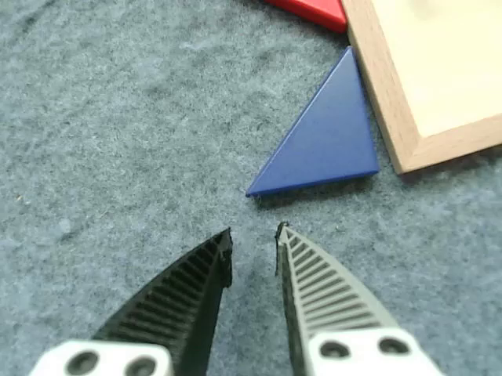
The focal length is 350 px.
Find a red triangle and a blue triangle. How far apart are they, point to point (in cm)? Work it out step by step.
Red triangle: pixel (326, 13), depth ≈ 12.9 cm
Blue triangle: pixel (326, 146), depth ≈ 12.5 cm
Difference in the image plane ≈ 4.9 cm
Depth difference = 12.9 − 12.5 = 0.4 cm
Straight-line distance = √(difference in the image plane² + depth difference²) = √(4.9² + 0.4²) = 4.9 cm
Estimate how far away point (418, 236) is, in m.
0.13
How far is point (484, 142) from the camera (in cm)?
11.9
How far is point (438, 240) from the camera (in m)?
0.13
